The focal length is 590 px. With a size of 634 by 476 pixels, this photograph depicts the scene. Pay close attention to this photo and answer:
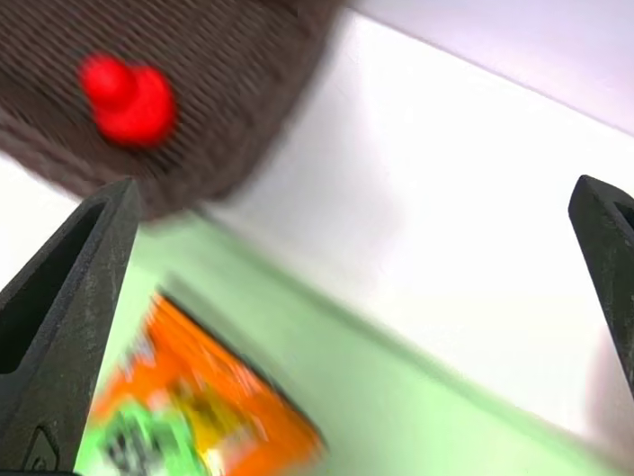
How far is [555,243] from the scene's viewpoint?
31.4cm

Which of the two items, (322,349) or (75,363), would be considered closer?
(75,363)

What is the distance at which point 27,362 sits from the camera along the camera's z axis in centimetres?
7.3

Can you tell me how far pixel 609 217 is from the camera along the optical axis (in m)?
0.104

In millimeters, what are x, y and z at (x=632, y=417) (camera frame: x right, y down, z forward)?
(150, 86, 283)

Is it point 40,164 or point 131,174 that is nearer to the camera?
point 40,164

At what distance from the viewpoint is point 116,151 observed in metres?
0.326

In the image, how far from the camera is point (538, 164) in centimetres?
32.8

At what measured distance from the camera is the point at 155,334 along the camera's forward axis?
283 millimetres

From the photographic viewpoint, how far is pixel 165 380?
0.879ft

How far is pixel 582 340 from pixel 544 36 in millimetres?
155

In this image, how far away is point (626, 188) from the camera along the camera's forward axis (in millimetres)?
318

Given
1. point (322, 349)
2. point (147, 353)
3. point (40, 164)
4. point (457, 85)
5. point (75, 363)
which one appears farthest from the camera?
point (457, 85)

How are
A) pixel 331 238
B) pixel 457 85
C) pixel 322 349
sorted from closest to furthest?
pixel 322 349 → pixel 331 238 → pixel 457 85

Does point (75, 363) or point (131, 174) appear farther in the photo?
point (131, 174)

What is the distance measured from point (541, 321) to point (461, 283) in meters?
0.044

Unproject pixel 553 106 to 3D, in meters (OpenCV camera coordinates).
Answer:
(0.136, -0.076, 0.336)

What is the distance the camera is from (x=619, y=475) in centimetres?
27.4

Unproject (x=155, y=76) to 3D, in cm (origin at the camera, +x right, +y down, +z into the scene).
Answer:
(-9.2, -9.2, 32.7)

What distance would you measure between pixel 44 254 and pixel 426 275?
24.4 cm

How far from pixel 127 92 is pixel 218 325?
135mm

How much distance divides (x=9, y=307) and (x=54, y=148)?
178 millimetres

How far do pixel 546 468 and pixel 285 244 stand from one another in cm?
16.9
